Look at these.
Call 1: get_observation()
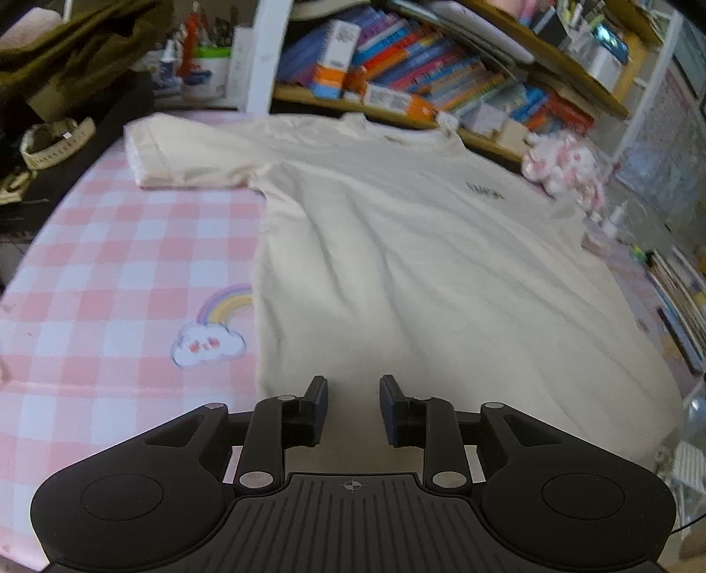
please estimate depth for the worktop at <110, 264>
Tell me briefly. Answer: The worktop at <110, 264> sits about 18.3 cm away.
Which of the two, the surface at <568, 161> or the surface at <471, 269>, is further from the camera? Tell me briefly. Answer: My answer is the surface at <568, 161>.
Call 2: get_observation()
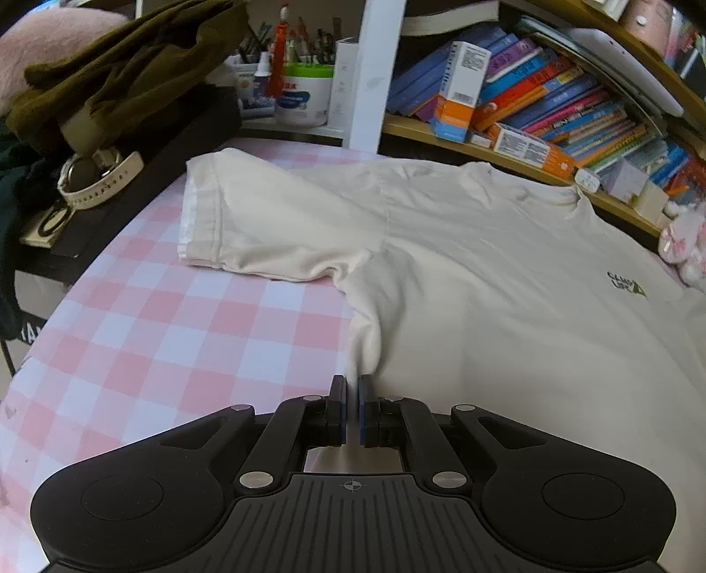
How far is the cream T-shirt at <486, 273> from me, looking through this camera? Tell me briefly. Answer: About 24.7 cm.
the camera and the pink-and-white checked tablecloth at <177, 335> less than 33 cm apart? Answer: yes
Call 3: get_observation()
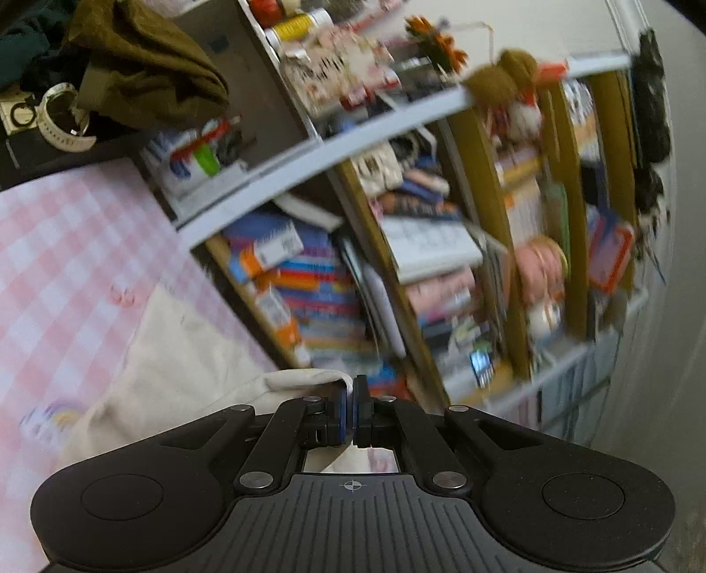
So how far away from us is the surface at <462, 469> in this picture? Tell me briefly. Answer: It's 6.3 cm away.
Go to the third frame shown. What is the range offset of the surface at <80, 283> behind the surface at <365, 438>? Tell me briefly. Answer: Looks like 12.1 cm.
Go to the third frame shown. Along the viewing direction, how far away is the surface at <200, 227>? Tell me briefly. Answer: Estimated at 51.6 cm.
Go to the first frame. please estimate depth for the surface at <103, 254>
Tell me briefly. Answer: Somewhere near 18.7 cm.
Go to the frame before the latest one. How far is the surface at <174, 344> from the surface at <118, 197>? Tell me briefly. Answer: Around 16.6 cm.
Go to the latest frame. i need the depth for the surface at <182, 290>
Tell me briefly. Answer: That's 39.8 cm.
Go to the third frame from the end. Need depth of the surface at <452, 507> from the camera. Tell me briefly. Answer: It's roughly 5.1 cm from the lens.
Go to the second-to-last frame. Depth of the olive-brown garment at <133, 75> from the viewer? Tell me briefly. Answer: About 18.9 cm from the camera.
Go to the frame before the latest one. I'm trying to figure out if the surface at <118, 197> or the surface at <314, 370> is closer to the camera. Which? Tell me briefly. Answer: The surface at <314, 370> is closer to the camera.
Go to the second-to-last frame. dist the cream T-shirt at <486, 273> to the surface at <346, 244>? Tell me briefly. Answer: That's roughly 11.3 cm.
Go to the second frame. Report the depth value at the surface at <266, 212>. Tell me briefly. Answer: The camera is 26.4 cm from the surface at <266, 212>.
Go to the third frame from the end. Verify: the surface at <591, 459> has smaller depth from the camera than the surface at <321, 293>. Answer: yes
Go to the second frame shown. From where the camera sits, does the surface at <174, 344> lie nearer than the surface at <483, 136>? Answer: yes
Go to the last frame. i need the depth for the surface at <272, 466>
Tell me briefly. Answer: Close to 6.5 cm.
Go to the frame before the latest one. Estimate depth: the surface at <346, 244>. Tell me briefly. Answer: Roughly 24.4 cm.
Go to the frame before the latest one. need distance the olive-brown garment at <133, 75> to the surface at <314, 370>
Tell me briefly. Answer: Somewhere around 29.6 cm.
